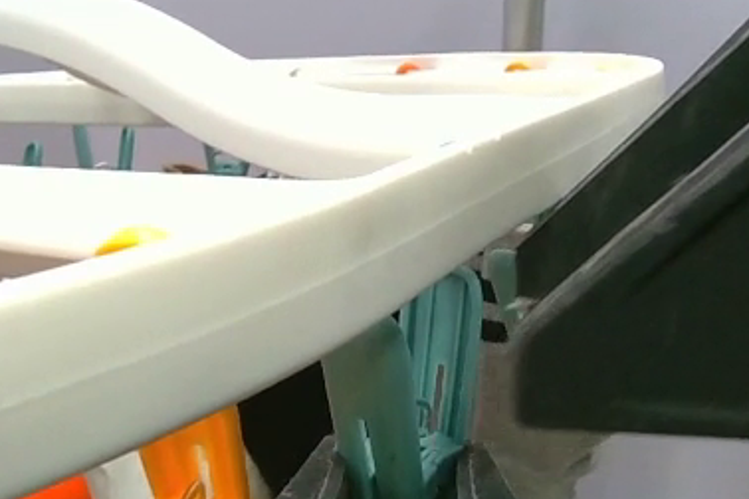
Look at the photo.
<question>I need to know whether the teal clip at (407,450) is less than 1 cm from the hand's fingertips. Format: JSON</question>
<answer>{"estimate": false}</answer>
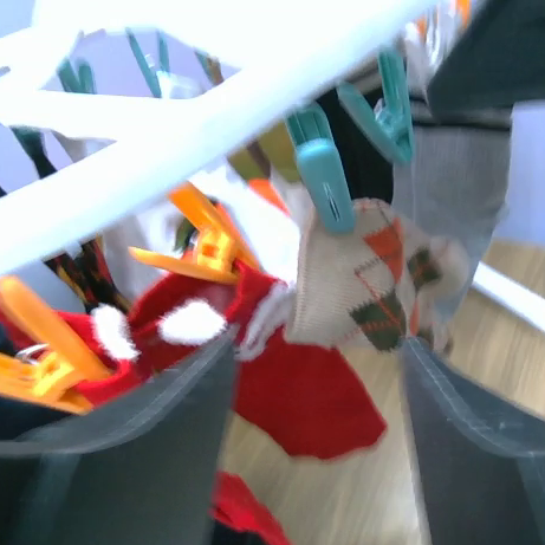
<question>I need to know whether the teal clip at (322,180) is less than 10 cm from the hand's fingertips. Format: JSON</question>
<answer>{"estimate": true}</answer>
